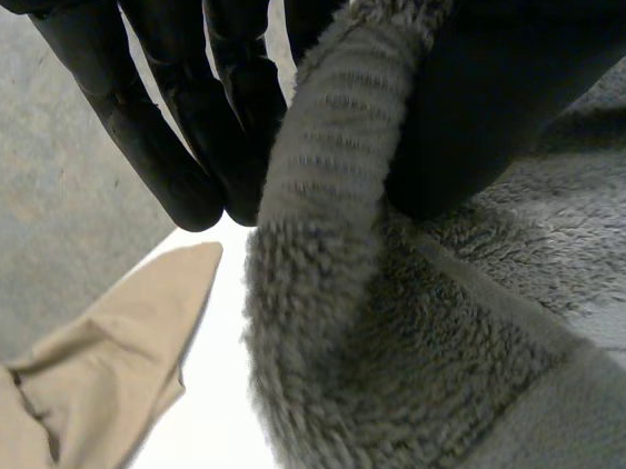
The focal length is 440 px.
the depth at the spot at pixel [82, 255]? 0.573 m
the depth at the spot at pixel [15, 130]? 0.502 m
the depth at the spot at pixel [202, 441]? 0.280 m
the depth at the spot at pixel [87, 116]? 0.536 m
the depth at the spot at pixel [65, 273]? 0.566 m
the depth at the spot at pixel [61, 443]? 0.269 m
